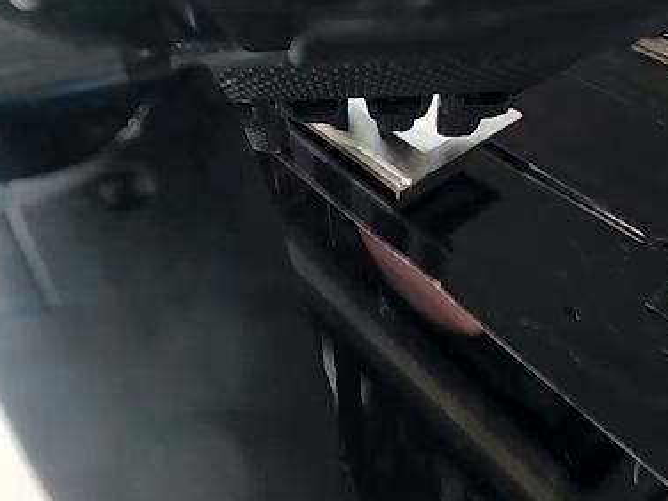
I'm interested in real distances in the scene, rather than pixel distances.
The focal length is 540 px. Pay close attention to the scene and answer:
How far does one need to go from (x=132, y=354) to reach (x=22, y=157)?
21 millimetres

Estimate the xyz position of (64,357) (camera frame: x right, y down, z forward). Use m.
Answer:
(-0.025, 0.010, 0.052)

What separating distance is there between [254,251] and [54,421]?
26 mm

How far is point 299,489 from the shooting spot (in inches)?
2.63

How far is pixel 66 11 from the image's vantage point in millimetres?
49

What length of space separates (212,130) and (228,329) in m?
0.022

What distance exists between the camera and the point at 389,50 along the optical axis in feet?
0.182

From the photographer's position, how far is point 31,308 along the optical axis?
0.051 meters

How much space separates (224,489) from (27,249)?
0.033 m

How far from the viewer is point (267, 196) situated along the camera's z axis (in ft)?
0.224

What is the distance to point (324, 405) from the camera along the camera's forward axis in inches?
2.80

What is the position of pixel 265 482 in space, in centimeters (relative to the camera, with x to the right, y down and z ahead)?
(-0.8, 2.7, 6.3)

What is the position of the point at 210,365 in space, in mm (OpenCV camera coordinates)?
(-13, 12, 58)

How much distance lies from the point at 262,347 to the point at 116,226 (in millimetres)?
20

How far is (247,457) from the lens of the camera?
0.201ft

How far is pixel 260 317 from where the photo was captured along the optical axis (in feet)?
0.201

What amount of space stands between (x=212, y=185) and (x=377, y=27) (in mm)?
23

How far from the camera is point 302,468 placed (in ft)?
0.219
